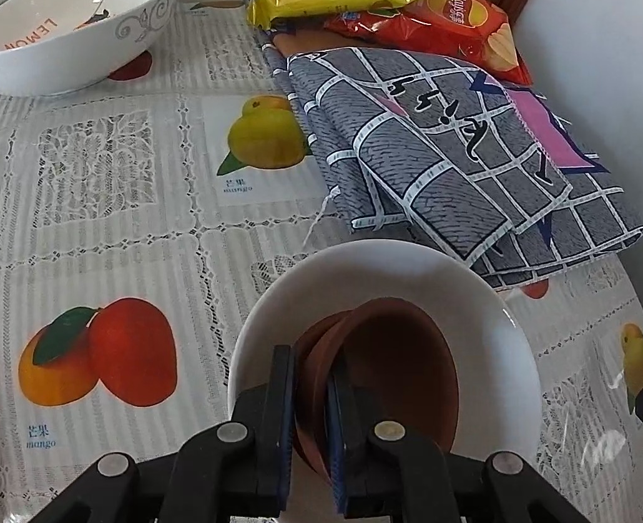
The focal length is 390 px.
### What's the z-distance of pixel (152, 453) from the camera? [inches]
It's about 5.6 inches away.

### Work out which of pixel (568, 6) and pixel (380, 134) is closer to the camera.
Pixel (380, 134) is nearer.

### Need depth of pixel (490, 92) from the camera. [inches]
10.3 inches, roughly.

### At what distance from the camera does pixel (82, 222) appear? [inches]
Estimated at 7.2 inches.

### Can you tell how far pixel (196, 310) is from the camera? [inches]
Depth: 7.0 inches.

